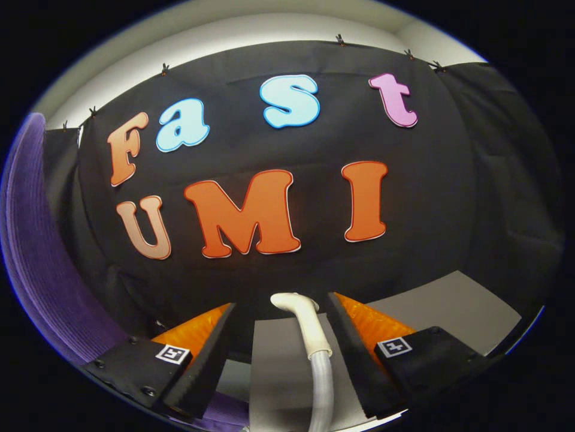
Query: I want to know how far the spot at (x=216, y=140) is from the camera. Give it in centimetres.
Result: The depth is 59.3 centimetres.
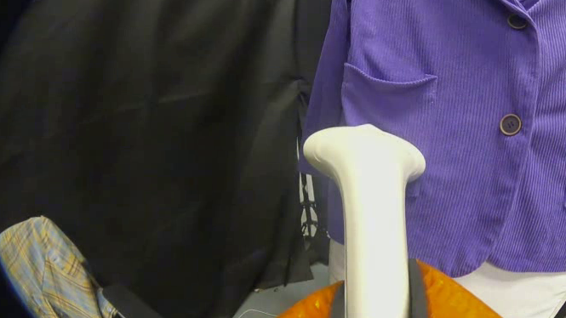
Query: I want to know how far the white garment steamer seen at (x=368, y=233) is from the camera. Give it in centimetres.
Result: The depth is 12.4 centimetres.
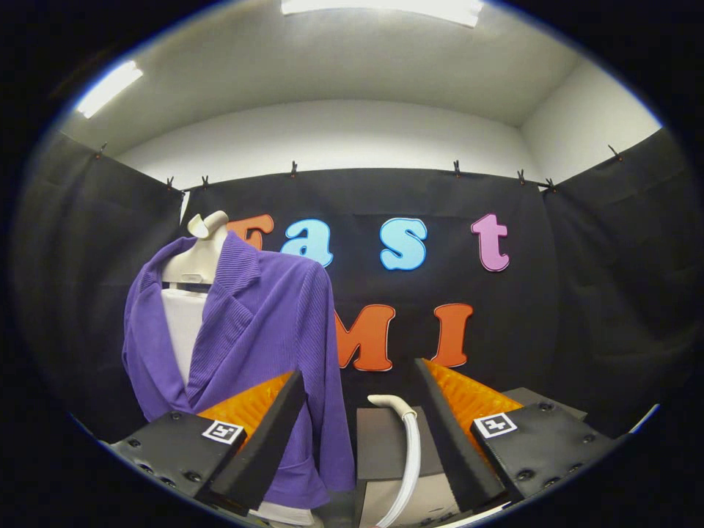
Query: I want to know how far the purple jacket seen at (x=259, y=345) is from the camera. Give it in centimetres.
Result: The depth is 28.4 centimetres.
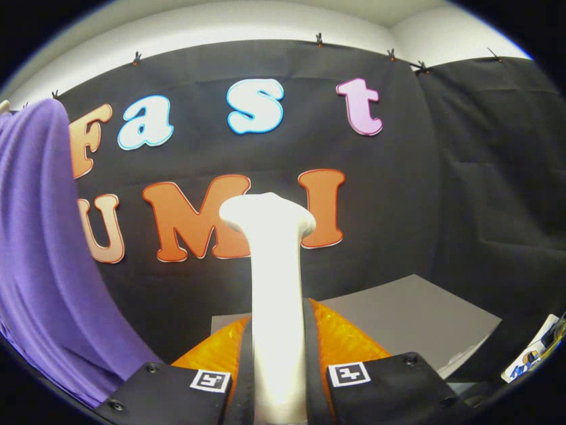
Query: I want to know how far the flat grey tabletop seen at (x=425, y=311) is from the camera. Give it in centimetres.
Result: The depth is 36.3 centimetres.
